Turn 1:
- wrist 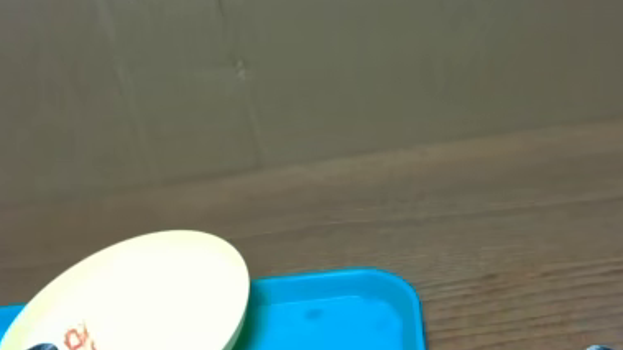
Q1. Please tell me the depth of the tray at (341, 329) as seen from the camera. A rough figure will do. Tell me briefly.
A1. Close to 367 millimetres.

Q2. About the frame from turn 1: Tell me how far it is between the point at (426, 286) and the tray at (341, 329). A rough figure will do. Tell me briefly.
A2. Roughly 73 millimetres in a straight line.

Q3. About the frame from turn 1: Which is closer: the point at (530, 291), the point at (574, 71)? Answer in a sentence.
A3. I'd say the point at (530, 291).

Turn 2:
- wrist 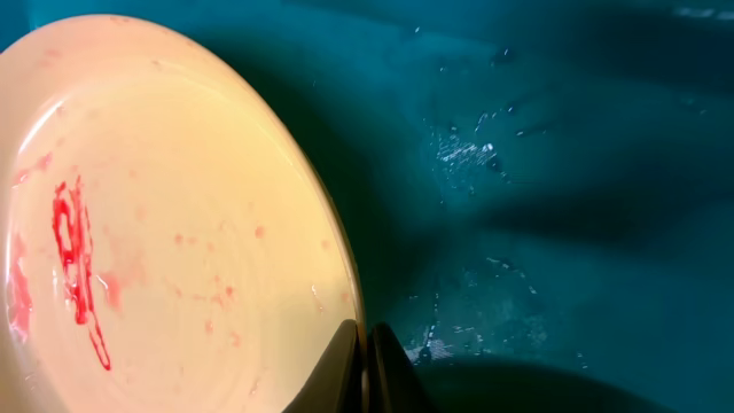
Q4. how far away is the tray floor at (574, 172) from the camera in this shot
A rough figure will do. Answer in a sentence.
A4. It's 100 millimetres away.

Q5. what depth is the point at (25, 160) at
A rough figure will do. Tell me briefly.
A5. Close to 141 millimetres.

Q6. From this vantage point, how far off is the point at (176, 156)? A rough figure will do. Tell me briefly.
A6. Around 121 millimetres.

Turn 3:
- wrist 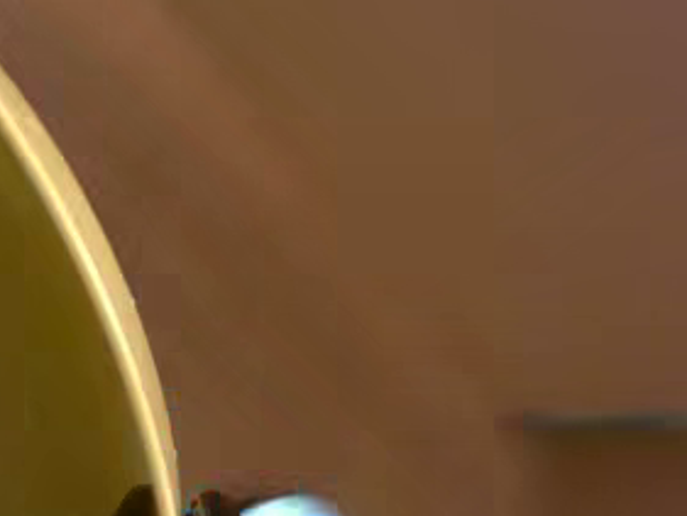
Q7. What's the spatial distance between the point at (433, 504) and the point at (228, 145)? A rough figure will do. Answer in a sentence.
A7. It's about 329 millimetres.

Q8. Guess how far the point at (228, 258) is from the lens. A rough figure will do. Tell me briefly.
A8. Approximately 455 millimetres.

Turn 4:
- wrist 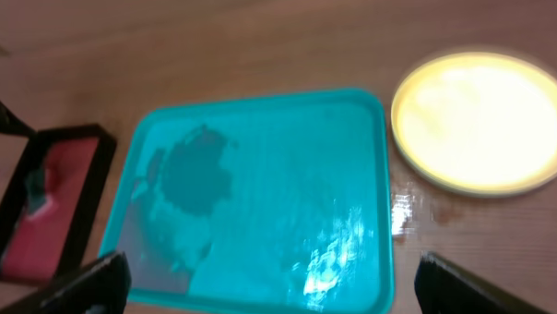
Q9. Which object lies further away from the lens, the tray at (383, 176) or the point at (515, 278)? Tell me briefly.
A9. The tray at (383, 176), by depth.

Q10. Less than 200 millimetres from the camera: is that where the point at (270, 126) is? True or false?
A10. false

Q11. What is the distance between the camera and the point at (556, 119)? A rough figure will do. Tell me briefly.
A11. 335 millimetres.

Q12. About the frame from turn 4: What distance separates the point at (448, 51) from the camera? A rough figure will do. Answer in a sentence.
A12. That's 427 millimetres.

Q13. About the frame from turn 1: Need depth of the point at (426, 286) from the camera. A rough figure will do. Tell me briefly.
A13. 391 millimetres, roughly.

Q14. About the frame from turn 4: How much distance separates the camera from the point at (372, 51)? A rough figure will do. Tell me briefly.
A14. Around 466 millimetres.

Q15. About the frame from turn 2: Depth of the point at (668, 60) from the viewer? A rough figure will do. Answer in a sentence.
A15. It's roughly 86 millimetres from the lens.

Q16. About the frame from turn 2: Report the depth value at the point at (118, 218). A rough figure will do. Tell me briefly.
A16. Maybe 133 millimetres.

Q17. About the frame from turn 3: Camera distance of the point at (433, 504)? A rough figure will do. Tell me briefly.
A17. 632 millimetres, roughly.

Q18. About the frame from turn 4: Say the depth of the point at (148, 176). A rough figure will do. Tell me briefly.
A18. 488 millimetres.

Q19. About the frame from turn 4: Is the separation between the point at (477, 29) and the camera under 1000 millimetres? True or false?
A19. true

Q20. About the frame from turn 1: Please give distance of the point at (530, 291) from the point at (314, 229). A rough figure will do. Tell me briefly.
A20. Somewhere around 203 millimetres.

